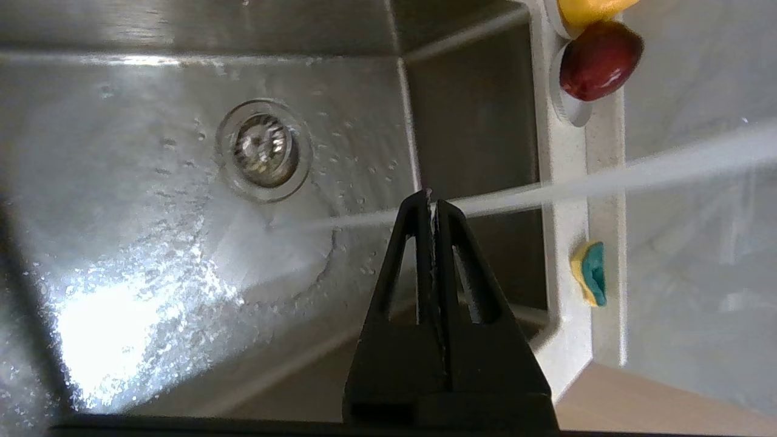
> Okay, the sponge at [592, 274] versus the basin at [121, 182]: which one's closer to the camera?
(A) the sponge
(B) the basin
(B)
